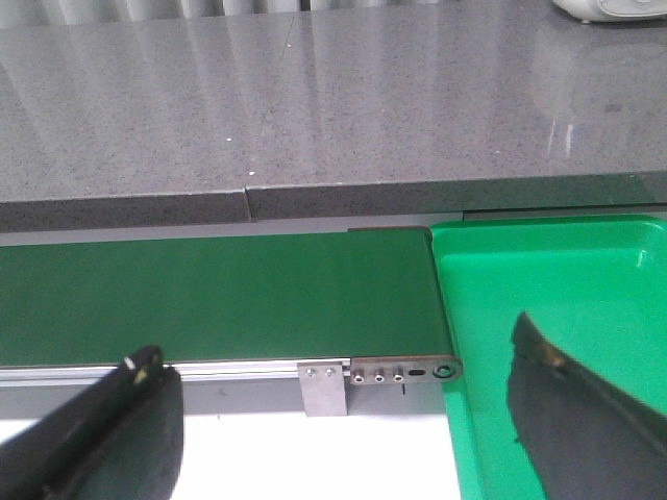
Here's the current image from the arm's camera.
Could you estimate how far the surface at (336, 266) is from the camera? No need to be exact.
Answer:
0.46 metres
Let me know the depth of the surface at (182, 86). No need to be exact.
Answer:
0.74 metres
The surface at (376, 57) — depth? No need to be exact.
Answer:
0.79 metres
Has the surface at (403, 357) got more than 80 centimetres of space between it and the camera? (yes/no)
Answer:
no
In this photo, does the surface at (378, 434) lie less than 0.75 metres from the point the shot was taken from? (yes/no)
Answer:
yes
